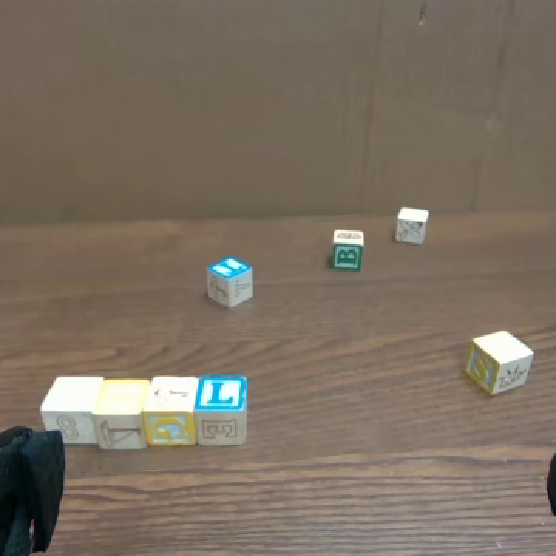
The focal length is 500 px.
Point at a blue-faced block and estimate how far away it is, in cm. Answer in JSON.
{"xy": [220, 399], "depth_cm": 30.1}
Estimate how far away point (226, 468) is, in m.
0.294
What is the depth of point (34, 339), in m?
0.402
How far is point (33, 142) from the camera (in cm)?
55.5
